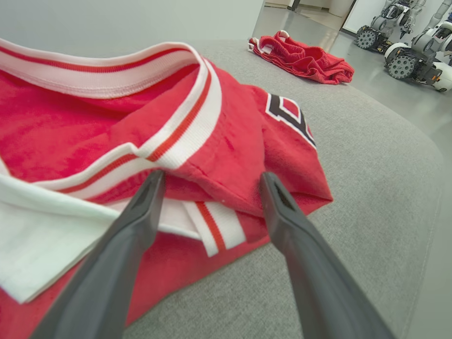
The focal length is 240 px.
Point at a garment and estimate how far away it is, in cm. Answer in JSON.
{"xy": [300, 58], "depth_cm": 40.7}
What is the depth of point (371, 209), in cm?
22.2
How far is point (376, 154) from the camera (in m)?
0.291
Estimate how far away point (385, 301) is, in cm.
16.4
